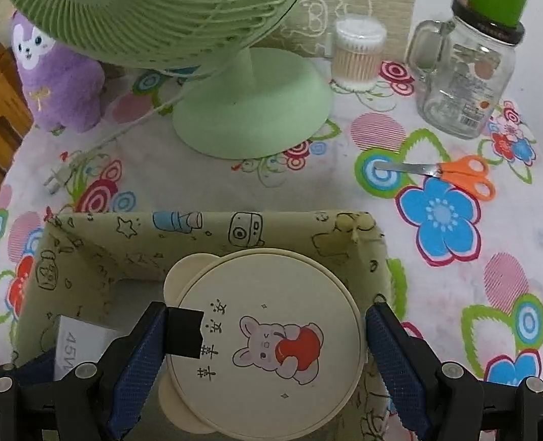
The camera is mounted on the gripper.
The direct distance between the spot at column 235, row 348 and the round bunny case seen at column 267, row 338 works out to 1.2 centimetres.
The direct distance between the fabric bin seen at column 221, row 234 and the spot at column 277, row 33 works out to 30.9 centimetres.
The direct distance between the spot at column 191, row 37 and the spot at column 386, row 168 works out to 20.1 centimetres.
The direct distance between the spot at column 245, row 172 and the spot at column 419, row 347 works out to 22.7 centimetres.
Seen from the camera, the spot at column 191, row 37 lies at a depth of 15.1 centimetres.
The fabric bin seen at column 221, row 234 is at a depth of 15.2 centimetres.
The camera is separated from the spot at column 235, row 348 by 10.3 centimetres.
